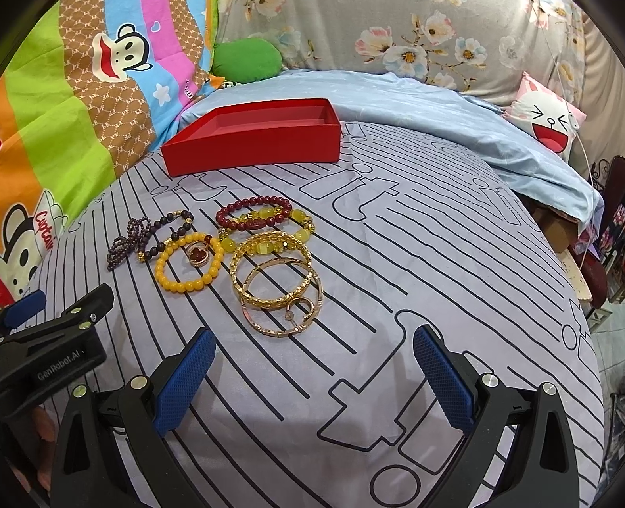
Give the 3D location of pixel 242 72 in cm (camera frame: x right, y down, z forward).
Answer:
(-30.6, -80.0, 83.3)

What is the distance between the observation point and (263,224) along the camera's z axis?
196mm

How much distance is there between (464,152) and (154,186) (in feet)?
1.760

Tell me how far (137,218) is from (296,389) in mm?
253

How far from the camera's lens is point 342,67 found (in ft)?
3.180

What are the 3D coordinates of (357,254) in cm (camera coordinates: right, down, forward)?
(3.5, 0.0, 18.6)

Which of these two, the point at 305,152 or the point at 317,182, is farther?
the point at 305,152

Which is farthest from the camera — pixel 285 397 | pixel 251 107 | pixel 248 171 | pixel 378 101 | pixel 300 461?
pixel 378 101

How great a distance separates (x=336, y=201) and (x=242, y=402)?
190 mm

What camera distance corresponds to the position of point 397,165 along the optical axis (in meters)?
0.301

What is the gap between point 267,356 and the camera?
0.130 metres

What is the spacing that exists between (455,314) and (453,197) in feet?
0.526

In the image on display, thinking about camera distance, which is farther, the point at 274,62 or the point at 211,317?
the point at 274,62

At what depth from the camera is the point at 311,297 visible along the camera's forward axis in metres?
0.160

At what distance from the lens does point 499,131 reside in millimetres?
489

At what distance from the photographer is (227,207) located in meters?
0.226

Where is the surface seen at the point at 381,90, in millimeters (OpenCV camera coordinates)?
(227, -544, 661)

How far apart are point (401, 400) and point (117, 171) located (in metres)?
0.532

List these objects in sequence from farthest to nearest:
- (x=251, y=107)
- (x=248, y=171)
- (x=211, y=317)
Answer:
(x=251, y=107)
(x=248, y=171)
(x=211, y=317)

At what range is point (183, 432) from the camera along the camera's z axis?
93mm

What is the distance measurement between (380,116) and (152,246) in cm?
46.6

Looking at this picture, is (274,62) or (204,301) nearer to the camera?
(204,301)

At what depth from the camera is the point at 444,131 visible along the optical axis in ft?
1.373
